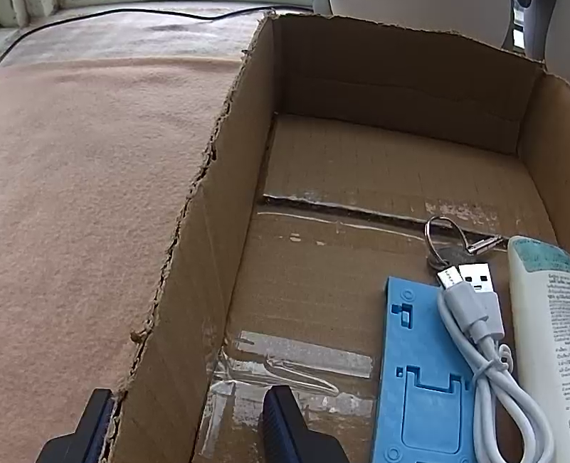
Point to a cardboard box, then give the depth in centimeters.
(344, 156), 22 cm
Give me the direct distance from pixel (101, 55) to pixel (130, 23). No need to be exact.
~8 cm
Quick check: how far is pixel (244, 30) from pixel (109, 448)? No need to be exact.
~38 cm
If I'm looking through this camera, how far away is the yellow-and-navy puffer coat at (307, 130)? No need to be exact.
can't see any yellow-and-navy puffer coat
